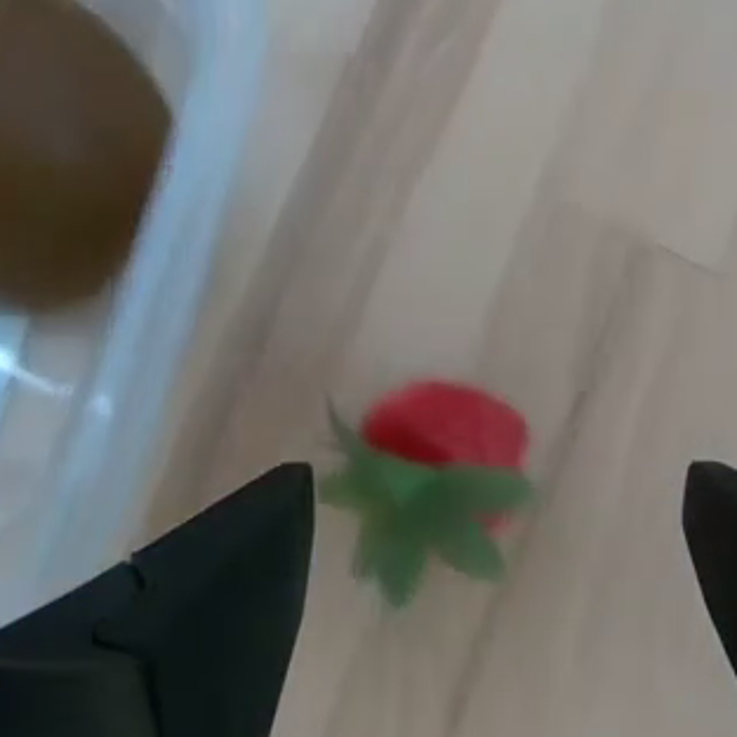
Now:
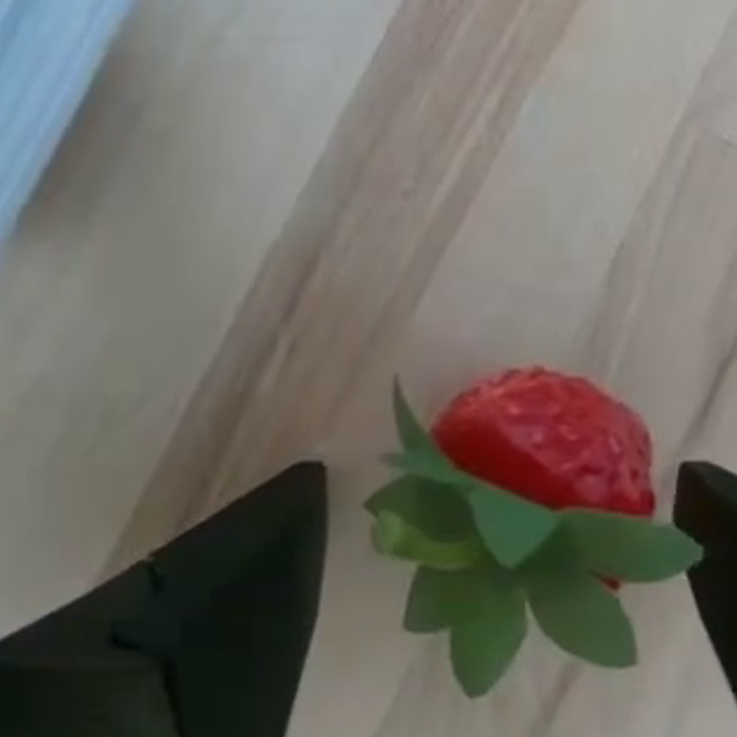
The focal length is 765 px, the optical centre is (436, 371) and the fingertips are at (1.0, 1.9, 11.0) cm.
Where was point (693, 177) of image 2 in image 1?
[550, 232]
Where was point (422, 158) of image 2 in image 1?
[352, 217]
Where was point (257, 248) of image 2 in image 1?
[235, 296]
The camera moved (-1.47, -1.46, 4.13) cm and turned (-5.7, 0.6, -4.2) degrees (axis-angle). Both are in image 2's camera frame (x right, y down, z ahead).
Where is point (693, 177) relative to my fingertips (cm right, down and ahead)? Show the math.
Same point in image 1: (550, 232)
Lens distortion: small
With the camera's turn undone = (550, 232) rotated by (5.7, -0.6, 4.2) degrees = (557, 161)
Parallax in x = 557 - 693 = -136 px
Pixels from centre = 557 - 436 = 121 px
Depth = (focal length * move right - pixels from centre * move ahead) / parallax = (765 * (-1.47) - 121 * 4.13) / (-136) = (-1124.55 - 499.73) / (-136) = -1624.28 / (-136) = 11.9 cm
Right of the camera = (x - centre x) * depth / focal length = (693 - 436) * 11.9 / 765 = 4.0 cm
Down from the camera = (y - centre y) * depth / focal length = (177 - 371) * 11.9 / 765 = -3.0 cm
From the fingertips = (right, down, depth) - fingertips = (4.0, -3.0, 11.9) - (1.0, 1.9, 11.0) = (3.0, -4.9, 0.9) cm
Would closing now pinch that exact spot? no
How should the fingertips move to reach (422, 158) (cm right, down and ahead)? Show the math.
Same point in image 1: (352, 217)
Lens distortion: small
With the camera's turn undone = (352, 217) rotated by (5.7, -0.6, 4.2) degrees = (356, 129)
Parallax in x = 356 - 422 = -66 px
Pixels from centre = 356 - 436 = -80 px
Depth = (focal length * move right - pixels from centre * move ahead) / parallax = (765 * (-1.47) - (-80) * 4.13) / (-66) = (-1124.55 - (-330.4)) / (-66) = -794.15 / (-66) = 12.0 cm
Right of the camera = (x - centre x) * depth / focal length = (422 - 436) * 12.0 / 765 = -0.2 cm
Down from the camera = (y - centre y) * depth / focal length = (158 - 371) * 12.0 / 765 = -3.3 cm
From the fingertips = (right, down, depth) - fingertips = (-0.2, -3.3, 12.0) - (1.0, 1.9, 11.0) = (-1.2, -5.2, 1.0) cm
Would closing now pinch that exact spot? no
